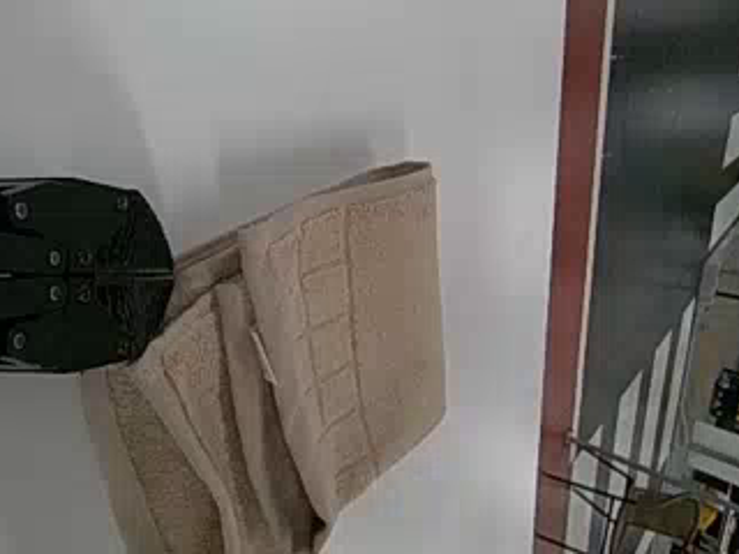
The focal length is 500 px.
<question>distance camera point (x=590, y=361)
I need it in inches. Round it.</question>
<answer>It's about 137 in away.</answer>
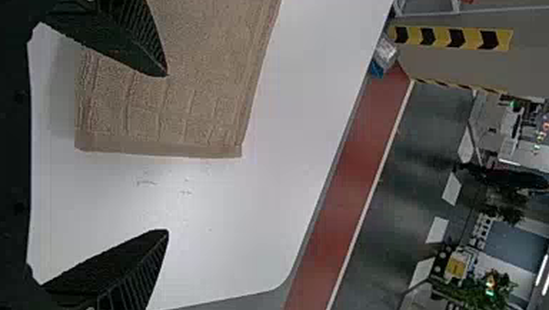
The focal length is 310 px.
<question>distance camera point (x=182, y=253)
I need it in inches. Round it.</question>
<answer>It's about 14 in away.</answer>
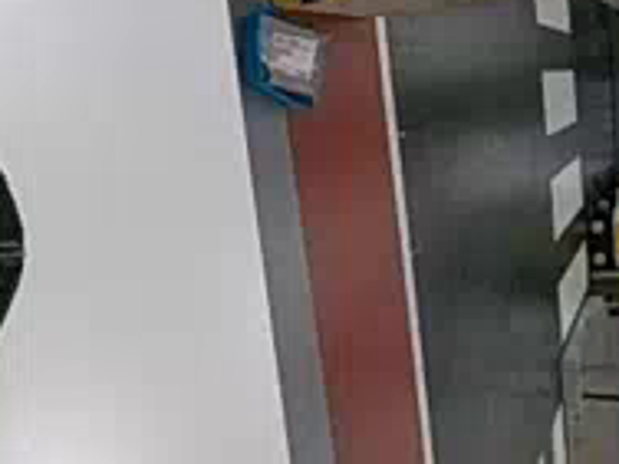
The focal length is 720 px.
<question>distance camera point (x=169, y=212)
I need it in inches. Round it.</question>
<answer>It's about 16 in away.</answer>
